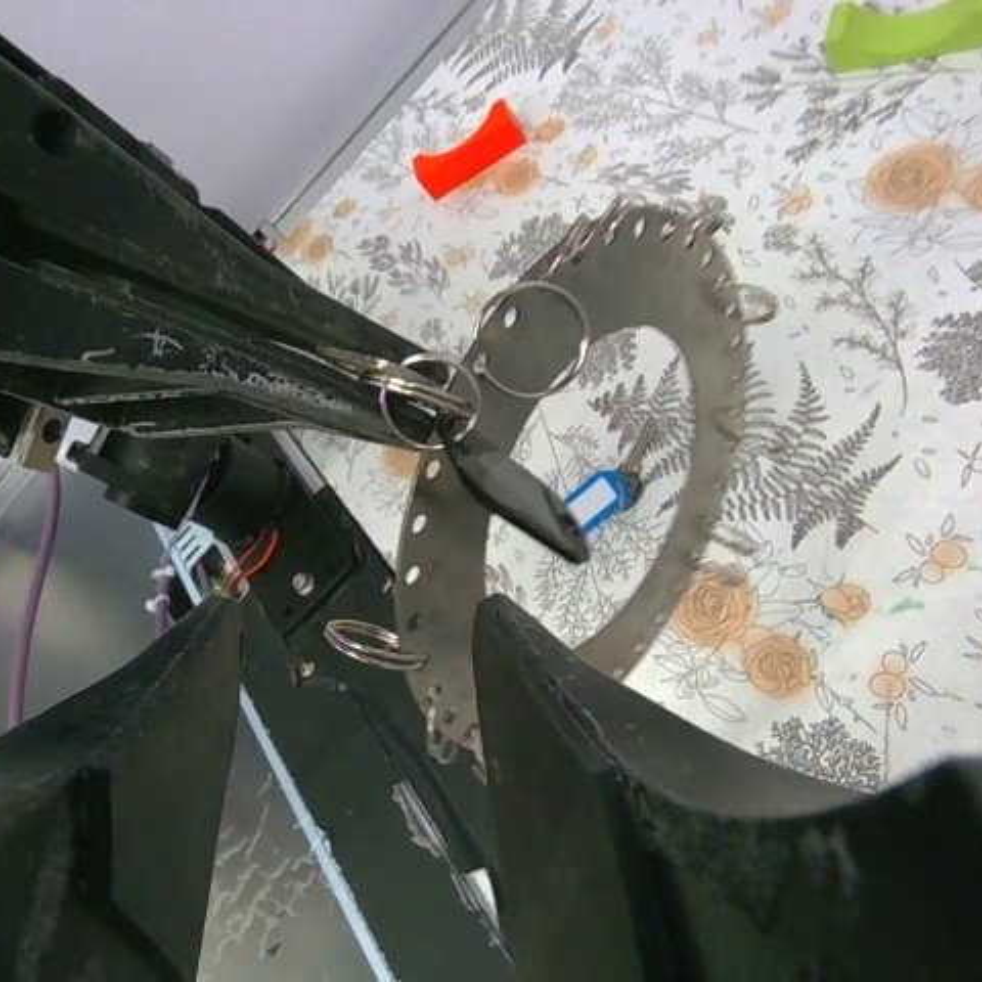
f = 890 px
The black key near (506, 489) lies roughly 44 millimetres from the fingertips.
